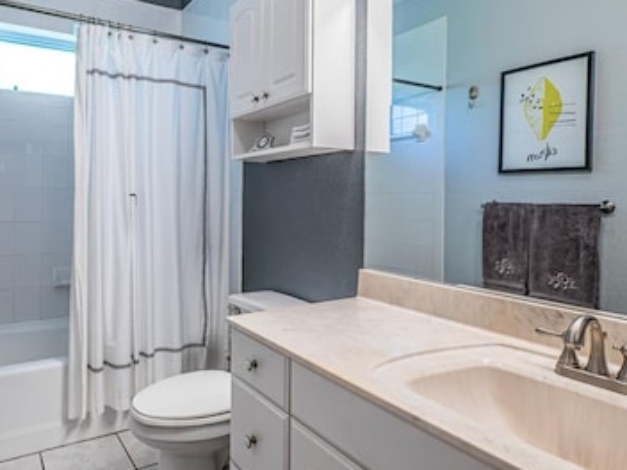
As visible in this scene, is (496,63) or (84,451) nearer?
(496,63)

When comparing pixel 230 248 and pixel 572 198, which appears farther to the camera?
pixel 230 248

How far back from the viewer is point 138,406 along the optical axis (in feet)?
5.09

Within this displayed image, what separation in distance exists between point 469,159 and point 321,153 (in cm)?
66

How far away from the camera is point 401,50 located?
1.55 metres

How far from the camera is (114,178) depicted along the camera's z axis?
1.99 metres

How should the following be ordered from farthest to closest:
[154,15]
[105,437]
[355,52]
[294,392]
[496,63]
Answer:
[154,15]
[105,437]
[355,52]
[496,63]
[294,392]

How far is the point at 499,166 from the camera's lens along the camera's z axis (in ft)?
4.35

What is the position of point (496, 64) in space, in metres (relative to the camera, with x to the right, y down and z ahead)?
(0.48, -0.47, 1.31)

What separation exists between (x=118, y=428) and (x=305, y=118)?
1737mm

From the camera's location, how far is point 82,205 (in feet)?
6.28

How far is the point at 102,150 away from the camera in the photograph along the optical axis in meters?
1.95

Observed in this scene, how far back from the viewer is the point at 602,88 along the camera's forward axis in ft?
3.64

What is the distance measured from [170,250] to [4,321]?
3.84 ft

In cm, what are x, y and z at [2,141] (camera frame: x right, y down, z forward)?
(-180, -54, 233)

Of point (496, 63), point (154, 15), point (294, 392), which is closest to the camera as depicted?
point (294, 392)

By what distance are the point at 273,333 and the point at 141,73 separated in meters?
1.53

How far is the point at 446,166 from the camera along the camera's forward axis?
1.46m

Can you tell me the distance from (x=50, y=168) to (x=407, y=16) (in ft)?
7.06

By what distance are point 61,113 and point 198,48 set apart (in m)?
1.00

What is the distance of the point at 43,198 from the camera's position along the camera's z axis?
2.50 meters

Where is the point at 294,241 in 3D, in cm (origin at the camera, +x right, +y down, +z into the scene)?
(-10, 2, 205)
